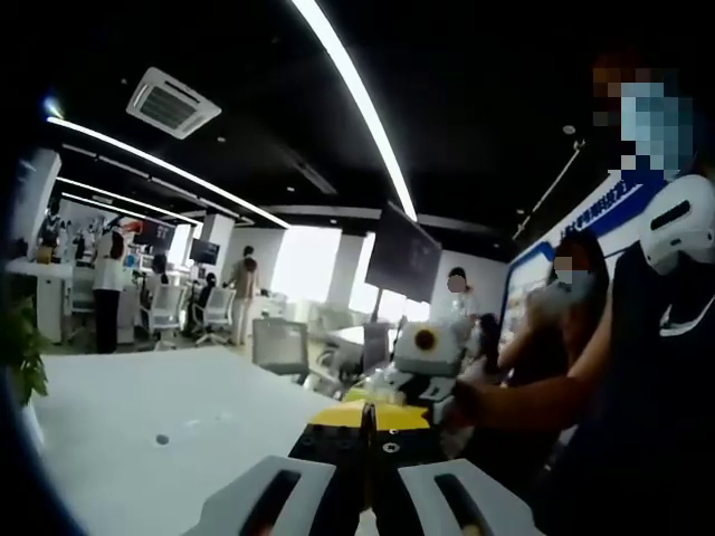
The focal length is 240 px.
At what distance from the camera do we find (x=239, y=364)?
1000 mm

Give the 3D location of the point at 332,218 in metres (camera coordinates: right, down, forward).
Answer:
(-0.864, -1.703, 5.229)

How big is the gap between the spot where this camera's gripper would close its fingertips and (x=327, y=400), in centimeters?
90.0

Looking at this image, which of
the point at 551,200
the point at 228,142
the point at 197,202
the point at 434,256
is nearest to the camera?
the point at 434,256

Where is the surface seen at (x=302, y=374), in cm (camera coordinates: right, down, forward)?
(-49.0, 59.7, 159.6)

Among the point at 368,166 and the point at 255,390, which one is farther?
the point at 368,166

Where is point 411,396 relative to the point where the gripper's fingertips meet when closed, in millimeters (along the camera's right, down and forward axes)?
(50, 69, 124)

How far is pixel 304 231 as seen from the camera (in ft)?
18.609

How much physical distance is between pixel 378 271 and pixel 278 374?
3.420 ft

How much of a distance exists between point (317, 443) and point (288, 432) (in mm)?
696

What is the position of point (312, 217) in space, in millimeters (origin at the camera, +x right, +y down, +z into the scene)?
(-1399, -1823, 5439)

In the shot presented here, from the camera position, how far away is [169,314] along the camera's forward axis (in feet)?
6.396

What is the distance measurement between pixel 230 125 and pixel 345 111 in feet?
5.048

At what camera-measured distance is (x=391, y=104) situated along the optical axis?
171.6 centimetres

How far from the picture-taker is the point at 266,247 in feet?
18.744

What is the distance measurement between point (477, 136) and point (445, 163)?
0.673 metres

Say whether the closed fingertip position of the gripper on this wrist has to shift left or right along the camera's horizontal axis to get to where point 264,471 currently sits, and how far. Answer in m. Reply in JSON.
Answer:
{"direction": "left", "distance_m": 0.028}

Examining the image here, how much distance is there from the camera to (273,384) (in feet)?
2.996

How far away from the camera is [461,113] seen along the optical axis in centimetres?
161.5

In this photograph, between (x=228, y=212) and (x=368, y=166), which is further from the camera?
(x=228, y=212)

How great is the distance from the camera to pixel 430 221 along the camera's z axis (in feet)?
12.900

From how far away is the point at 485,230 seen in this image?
143.76 inches

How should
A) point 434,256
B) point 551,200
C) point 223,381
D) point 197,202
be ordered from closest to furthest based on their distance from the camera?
point 223,381 → point 434,256 → point 551,200 → point 197,202

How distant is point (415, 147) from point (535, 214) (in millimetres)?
1938

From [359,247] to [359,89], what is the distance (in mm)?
4255

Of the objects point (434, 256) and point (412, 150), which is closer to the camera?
point (434, 256)

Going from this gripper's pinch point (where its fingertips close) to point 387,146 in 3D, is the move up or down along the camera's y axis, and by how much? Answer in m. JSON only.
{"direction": "up", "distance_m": 1.328}
